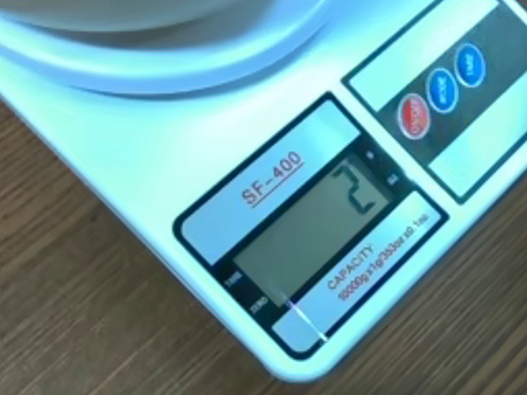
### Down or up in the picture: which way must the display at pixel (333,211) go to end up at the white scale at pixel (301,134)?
Up

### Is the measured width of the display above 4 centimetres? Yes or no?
No

